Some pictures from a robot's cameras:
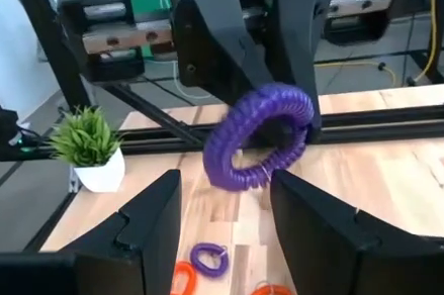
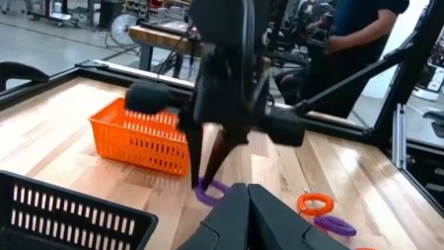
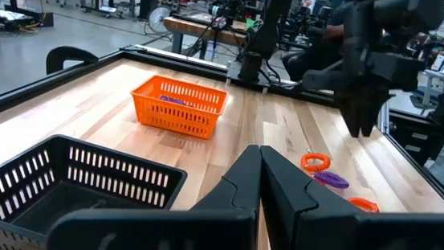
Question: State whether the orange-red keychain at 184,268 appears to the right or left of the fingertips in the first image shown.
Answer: Left.

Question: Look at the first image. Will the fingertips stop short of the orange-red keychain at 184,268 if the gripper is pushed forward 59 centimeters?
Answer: No.

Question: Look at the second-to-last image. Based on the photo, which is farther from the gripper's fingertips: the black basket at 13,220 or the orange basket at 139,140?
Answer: The orange basket.

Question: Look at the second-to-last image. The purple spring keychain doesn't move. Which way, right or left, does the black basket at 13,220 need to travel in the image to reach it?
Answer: Right.

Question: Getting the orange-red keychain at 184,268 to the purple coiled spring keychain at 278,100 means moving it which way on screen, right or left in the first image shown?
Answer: Right.

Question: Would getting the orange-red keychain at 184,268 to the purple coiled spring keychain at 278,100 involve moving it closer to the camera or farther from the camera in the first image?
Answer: Closer.

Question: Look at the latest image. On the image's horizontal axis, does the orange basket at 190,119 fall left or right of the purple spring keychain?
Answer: Left.

